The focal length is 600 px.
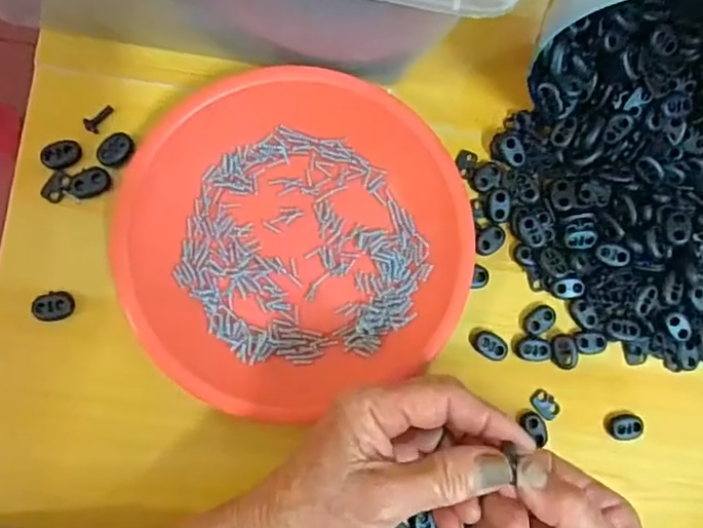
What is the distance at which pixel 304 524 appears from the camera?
0.262 meters

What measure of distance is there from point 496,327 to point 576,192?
9.7cm

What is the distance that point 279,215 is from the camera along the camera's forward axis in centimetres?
35.9

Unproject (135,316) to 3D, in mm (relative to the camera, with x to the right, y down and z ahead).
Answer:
(-115, 28, 325)

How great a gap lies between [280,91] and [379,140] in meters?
0.064

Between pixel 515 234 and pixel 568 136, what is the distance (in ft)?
0.221

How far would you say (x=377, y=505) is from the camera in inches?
10.21

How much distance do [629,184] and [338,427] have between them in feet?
0.760

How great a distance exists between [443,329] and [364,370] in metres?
0.051

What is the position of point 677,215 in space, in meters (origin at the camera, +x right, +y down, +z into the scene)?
(0.197, -0.029, 0.357)

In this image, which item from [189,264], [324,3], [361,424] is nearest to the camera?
[361,424]

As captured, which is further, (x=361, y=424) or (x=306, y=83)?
(x=306, y=83)

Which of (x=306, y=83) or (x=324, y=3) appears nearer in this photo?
(x=324, y=3)

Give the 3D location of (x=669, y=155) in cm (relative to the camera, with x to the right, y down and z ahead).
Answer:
(19.6, -6.7, 36.5)

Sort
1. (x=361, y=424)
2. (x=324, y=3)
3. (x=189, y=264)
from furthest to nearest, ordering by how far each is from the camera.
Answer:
(x=189, y=264), (x=324, y=3), (x=361, y=424)

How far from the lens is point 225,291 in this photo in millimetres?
352

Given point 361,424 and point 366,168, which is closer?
point 361,424

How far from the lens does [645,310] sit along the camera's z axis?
357 millimetres

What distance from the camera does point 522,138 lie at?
368 millimetres

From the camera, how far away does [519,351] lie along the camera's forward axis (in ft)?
1.200

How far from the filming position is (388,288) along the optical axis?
1.182ft

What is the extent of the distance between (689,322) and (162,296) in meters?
0.314

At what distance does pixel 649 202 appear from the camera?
1.192 ft
